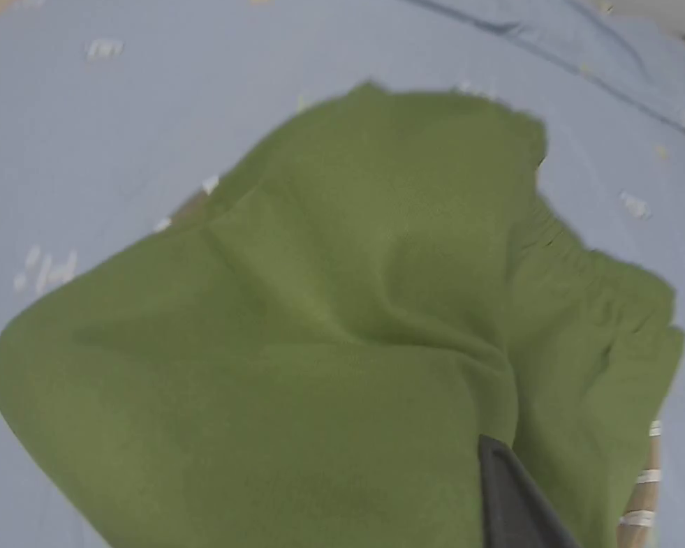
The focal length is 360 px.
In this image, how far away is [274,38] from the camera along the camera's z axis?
1.168ft

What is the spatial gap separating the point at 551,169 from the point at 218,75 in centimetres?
34.5

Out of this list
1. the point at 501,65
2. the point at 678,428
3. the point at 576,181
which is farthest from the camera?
the point at 501,65

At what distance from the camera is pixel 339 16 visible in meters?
0.392

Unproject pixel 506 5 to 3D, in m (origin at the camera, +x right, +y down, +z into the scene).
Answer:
(0.225, -0.423, 0.435)

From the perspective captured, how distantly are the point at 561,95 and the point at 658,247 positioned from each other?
0.249 metres

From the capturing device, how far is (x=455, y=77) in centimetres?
36.8

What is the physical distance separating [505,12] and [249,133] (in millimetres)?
438

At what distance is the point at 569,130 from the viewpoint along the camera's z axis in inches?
14.27

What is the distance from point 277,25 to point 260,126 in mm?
168

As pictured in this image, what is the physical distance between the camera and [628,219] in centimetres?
31.0

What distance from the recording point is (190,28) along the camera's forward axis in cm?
35.2

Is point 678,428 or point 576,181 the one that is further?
point 576,181

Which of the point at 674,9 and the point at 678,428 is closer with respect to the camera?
the point at 678,428

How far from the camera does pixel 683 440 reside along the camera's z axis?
0.206 m

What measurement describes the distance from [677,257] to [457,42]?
0.398 m

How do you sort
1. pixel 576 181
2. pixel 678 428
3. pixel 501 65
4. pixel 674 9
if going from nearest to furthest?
1. pixel 678 428
2. pixel 576 181
3. pixel 501 65
4. pixel 674 9

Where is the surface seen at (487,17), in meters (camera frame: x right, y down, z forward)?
(0.190, -0.383, 0.430)

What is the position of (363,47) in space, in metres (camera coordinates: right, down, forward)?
(0.010, -0.252, 0.368)

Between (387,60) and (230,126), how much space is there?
0.626 feet

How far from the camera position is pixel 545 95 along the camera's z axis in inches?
15.23

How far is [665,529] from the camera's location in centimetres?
17.4
